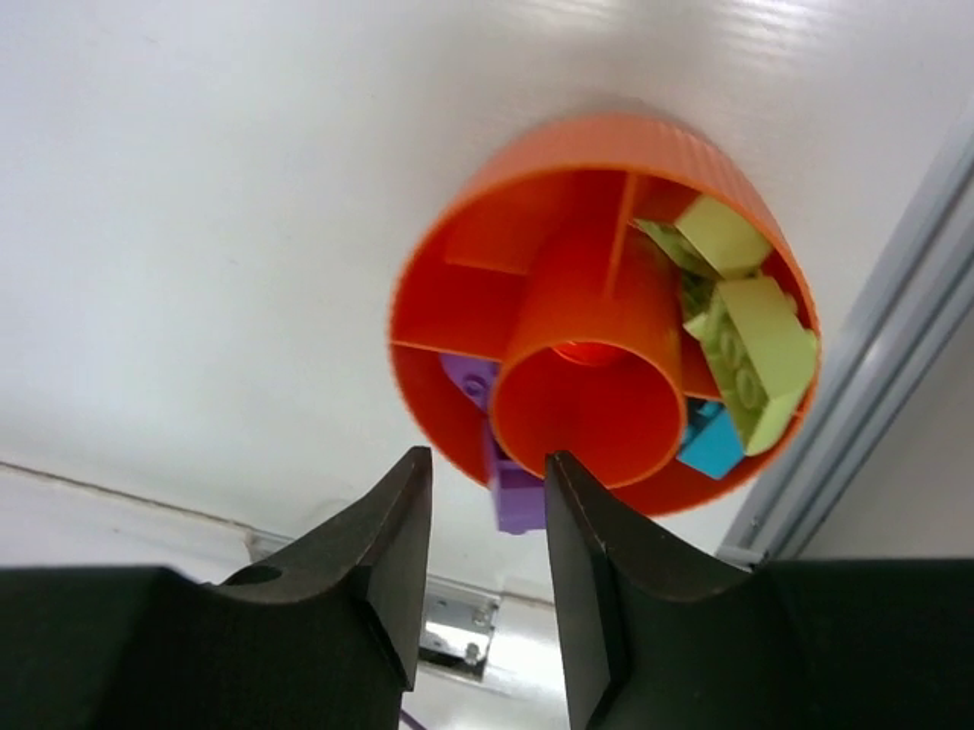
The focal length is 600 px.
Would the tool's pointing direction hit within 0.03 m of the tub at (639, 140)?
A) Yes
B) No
B) No

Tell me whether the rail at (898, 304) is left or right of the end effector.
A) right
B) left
A) right

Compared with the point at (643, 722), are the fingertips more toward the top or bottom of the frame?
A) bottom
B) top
B) top

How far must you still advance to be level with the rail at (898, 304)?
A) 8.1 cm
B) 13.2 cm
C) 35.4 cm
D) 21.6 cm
B) 13.2 cm

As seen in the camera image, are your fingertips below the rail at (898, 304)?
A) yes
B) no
A) yes

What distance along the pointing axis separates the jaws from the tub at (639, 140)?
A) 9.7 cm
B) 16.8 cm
A) 9.7 cm

